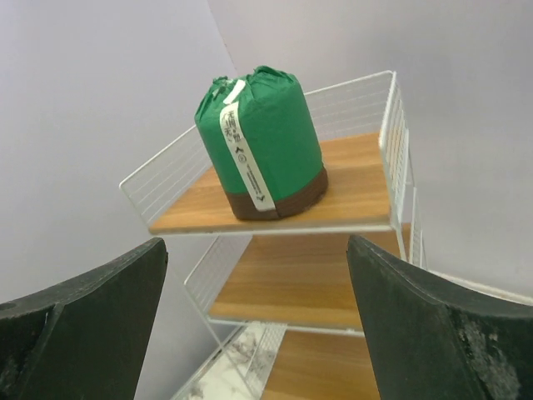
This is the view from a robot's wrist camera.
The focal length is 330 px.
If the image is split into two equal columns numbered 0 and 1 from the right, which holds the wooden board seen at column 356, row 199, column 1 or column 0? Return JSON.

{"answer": "column 0"}

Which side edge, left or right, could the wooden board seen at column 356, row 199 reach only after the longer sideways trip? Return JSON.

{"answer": "left"}

